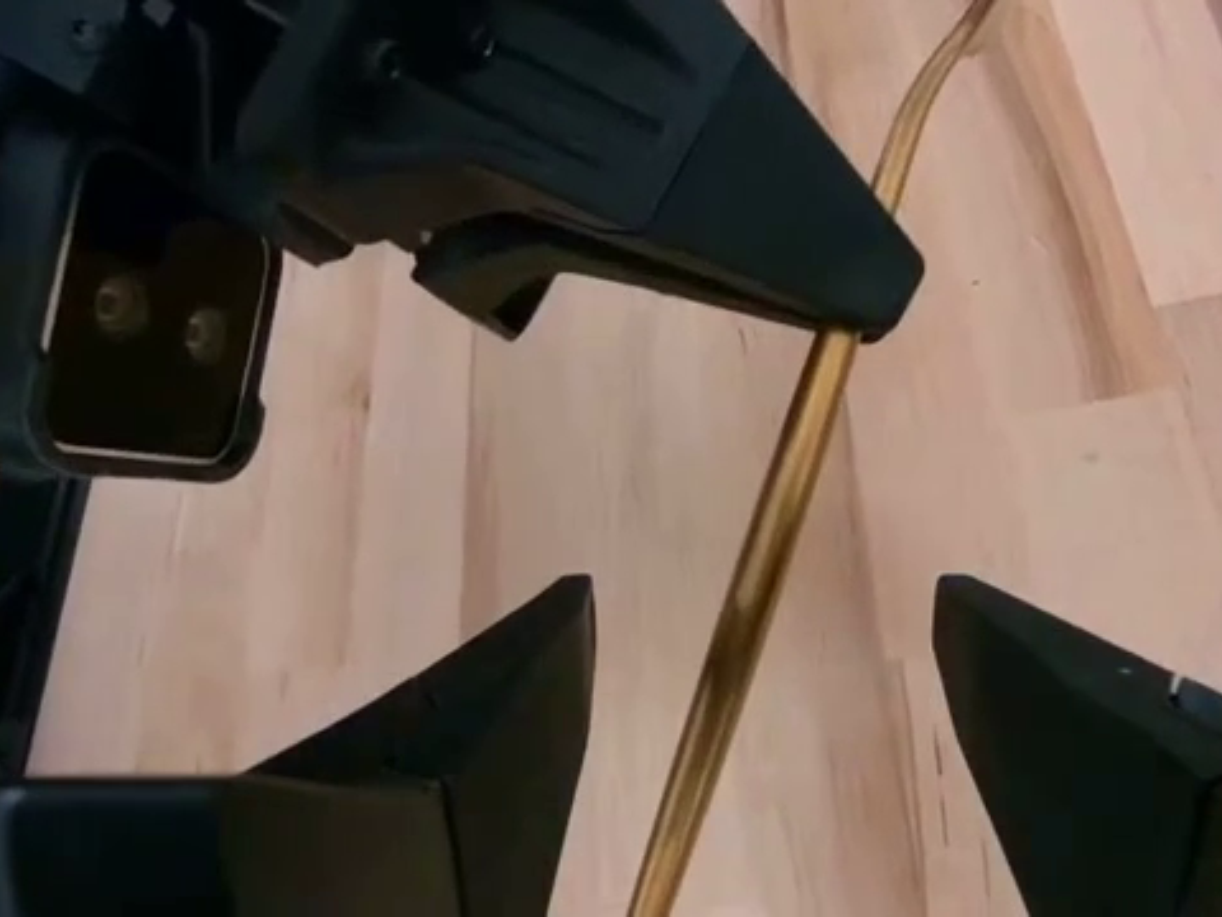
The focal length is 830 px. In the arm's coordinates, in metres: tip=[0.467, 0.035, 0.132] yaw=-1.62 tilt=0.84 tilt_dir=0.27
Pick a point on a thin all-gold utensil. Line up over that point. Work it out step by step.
Thin all-gold utensil: at (787, 485)
Spot straight below the gripper: (790, 611)
Offset right in the image ≈ 0.002 m
Offset up in the image ≈ 0.016 m
Image right, in the arm's axes = (cos(yaw), sin(yaw)) = (cos(-1.62), sin(-1.62)) = (-0.049, -0.999)
Image up, in the arm's axes = (-sin(yaw), cos(yaw)) = (0.999, -0.049)
Move = offset right * image right + offset up * image up = 0.002 * (-0.049, -0.999) + 0.016 * (0.999, -0.049) = (0.016, -0.003) m
New position = tip + move = (0.467, 0.035) + (0.016, -0.003) = (0.483, 0.032) m
Distance to move = sqrt(0.016^2 + (-0.003)^2) = 0.016 m
Lined up already (within 0.02 m)? 0.016 < 0.02, so yes
